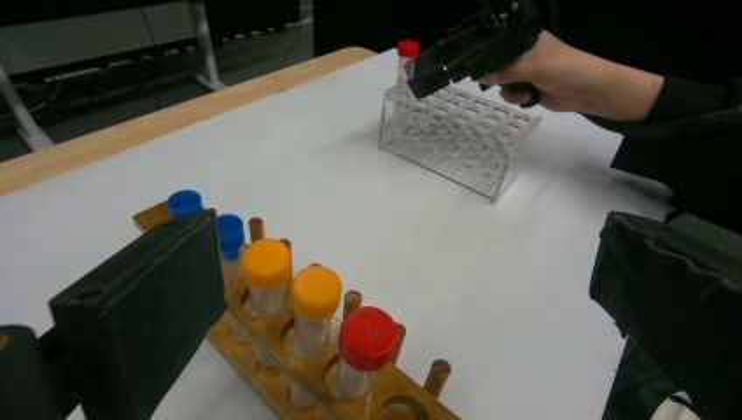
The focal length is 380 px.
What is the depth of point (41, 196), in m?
0.358
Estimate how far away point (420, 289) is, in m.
0.313
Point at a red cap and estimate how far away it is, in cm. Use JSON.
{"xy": [366, 340], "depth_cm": 13.3}
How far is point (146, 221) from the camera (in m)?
0.229
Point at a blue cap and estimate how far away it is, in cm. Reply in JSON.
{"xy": [230, 223], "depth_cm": 18.4}
